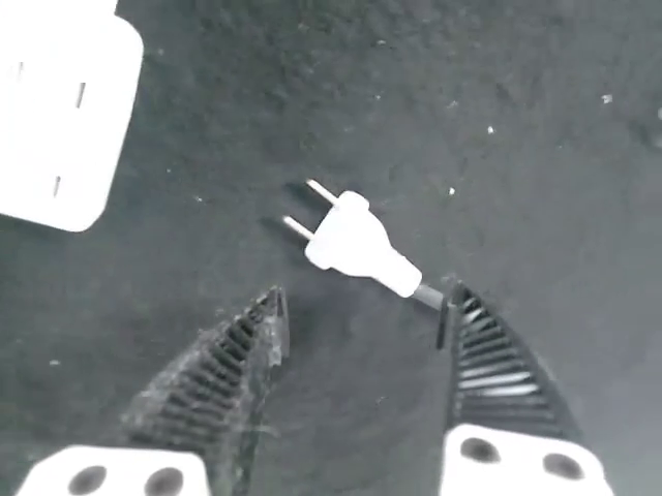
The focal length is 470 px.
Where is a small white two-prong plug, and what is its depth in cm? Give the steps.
Location: (350, 243)
Opposite edges: (338, 271), (374, 215)
Span in the image = sqrt((374 - 338)^2 + (271 - 215)^2) = 67 px
Actual span ≈ 2.2 cm
Distance from the camera = focal length * actual span / span in the image = 470 * 2.2 / 67 = 15.4 cm
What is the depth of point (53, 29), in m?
0.10
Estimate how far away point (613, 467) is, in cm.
24.9
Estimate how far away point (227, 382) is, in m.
0.10
